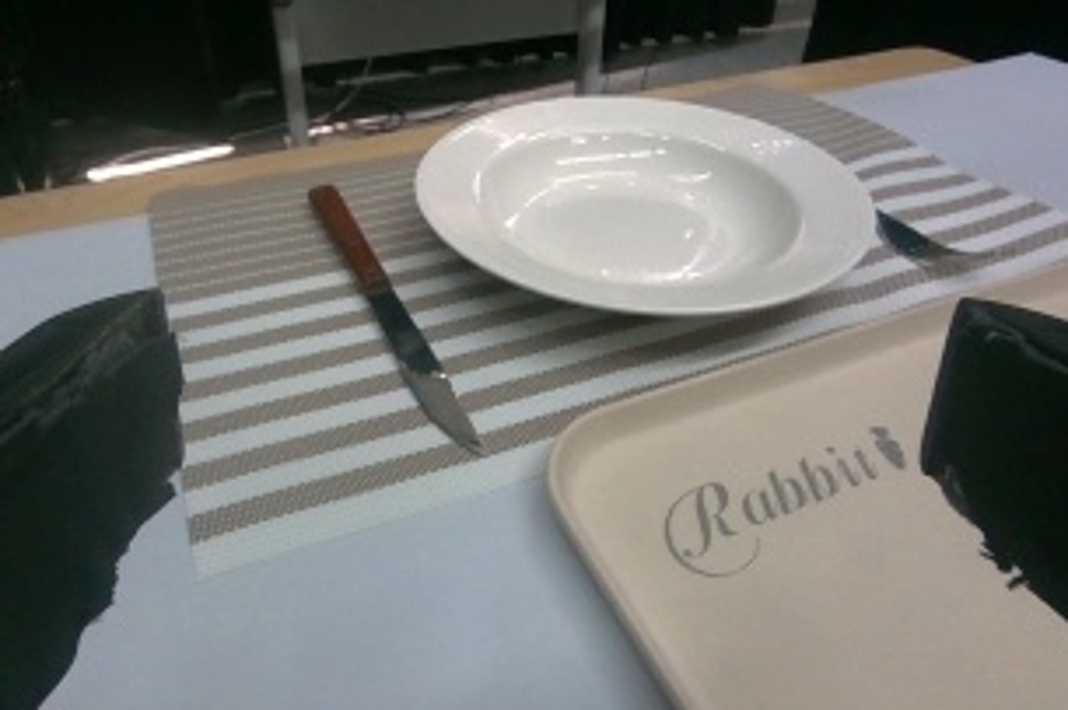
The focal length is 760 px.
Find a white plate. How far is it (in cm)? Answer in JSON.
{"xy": [642, 204], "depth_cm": 40.3}
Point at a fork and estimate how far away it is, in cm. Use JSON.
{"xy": [905, 239], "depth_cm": 38.6}
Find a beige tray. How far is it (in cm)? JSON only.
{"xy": [838, 610], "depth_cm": 21.8}
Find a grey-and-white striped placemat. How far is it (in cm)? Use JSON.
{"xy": [323, 459], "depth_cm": 26.8}
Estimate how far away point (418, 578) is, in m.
0.230
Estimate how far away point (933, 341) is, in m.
0.317
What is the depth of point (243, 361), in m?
0.311
